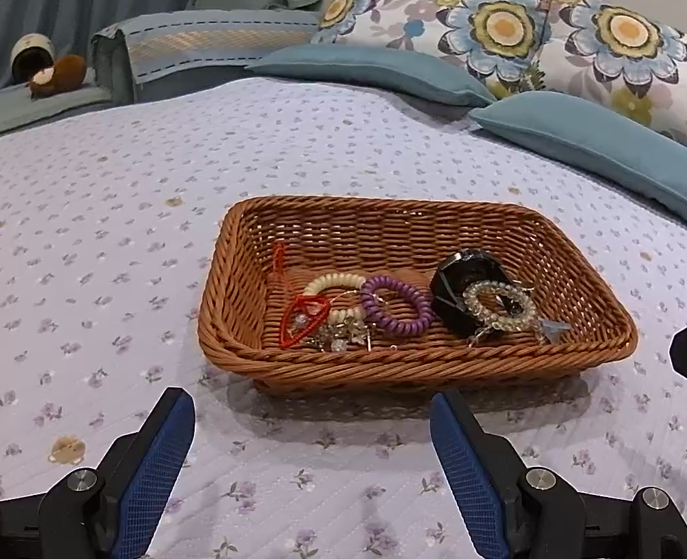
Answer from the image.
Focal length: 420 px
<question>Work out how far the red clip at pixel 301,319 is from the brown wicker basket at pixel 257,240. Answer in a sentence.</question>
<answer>Taking depth into account, the red clip at pixel 301,319 and the brown wicker basket at pixel 257,240 are 3.5 inches apart.</answer>
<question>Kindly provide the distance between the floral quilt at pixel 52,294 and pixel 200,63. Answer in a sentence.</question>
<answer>The direct distance between the floral quilt at pixel 52,294 and pixel 200,63 works out to 36.9 inches.</answer>
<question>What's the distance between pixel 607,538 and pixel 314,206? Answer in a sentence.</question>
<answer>In the real scene, pixel 607,538 and pixel 314,206 are separated by 12.5 inches, point to point.</answer>
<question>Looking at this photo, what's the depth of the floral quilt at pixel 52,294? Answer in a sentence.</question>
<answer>The floral quilt at pixel 52,294 lies at roughly 11.5 inches from the camera.</answer>
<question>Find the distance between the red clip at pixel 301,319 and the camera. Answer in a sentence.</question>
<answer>The photo places the red clip at pixel 301,319 at a depth of 11.5 inches.</answer>
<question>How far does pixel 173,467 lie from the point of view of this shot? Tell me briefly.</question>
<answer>Pixel 173,467 has a depth from the camera of 3.7 inches.</answer>
